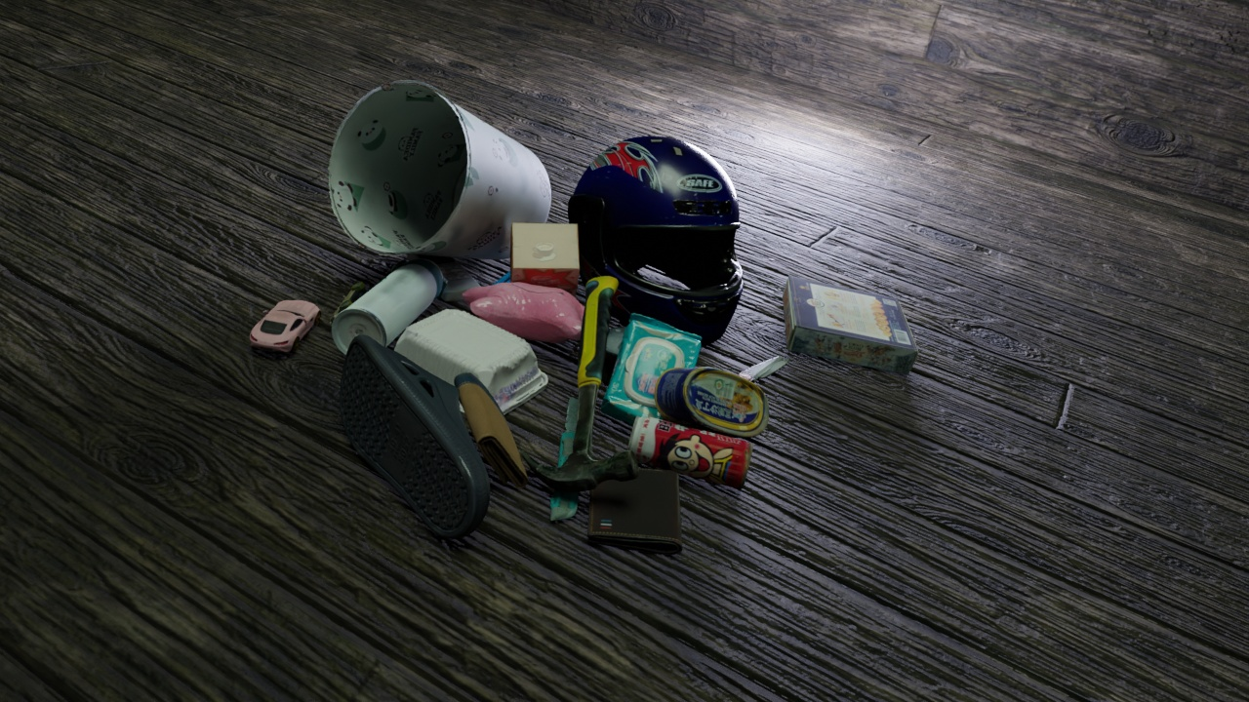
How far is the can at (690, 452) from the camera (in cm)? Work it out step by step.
Opposite edges: (630, 438), (749, 466)
Real size across the line of sight ≈ 13.5 cm
Size in the image = √((749 − 630)² + (466 − 438)²) = 122 px
Focal length ≈ 900 px
Distance from the camera = focal length × real size ÷ size in the image = 900 × 13.5 ÷ 122 = 99.6 cm
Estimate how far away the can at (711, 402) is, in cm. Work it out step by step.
Opposite edges: (656, 388), (768, 412)
Real size across the line of sight ≈ 13.2 cm
Size in the image = √((768 − 656)² + (412 − 388)²) = 115 px
Distance from the camera = focal length × real size ÷ size in the image = 900 × 13.2 ÷ 115 = 103.3 cm
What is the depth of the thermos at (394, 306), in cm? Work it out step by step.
Opposite edges: (337, 348), (440, 269)
Real size across the line of sight ≈ 16.6 cm
Size in the image = √((440 − 337)² + (348 − 269)²) = 130 px
Distance from the camera = focal length × real size ÷ size in the image = 900 × 16.6 ÷ 130 = 114.9 cm
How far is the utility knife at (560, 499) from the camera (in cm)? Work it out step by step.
Opposite edges: (568, 400), (568, 519)
Real size across the line of sight ≈ 13.1 cm
Size in the image = 519 − 400 = 119 px
Distance from the camera = focal length × real size ÷ size in the image = 900 × 13.1 ÷ 119 = 99.1 cm
